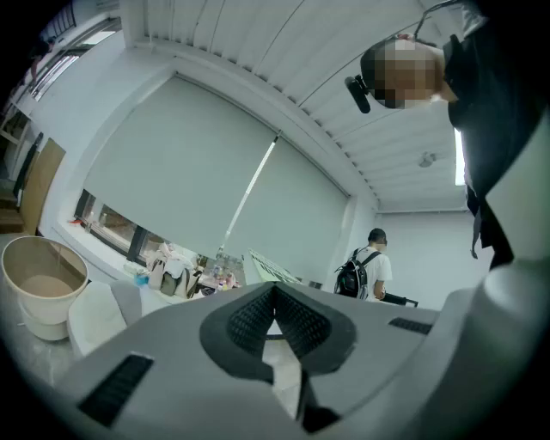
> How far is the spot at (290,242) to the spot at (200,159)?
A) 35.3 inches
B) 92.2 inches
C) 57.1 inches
C) 57.1 inches
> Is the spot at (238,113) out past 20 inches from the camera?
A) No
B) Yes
B) Yes
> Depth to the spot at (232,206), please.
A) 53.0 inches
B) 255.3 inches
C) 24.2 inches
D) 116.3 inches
A) 53.0 inches
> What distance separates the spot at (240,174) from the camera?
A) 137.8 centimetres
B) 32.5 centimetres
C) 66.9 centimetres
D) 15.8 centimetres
A) 137.8 centimetres
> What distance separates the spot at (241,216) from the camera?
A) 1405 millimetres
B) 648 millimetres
A) 1405 millimetres
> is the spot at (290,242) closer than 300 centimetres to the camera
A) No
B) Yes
B) Yes
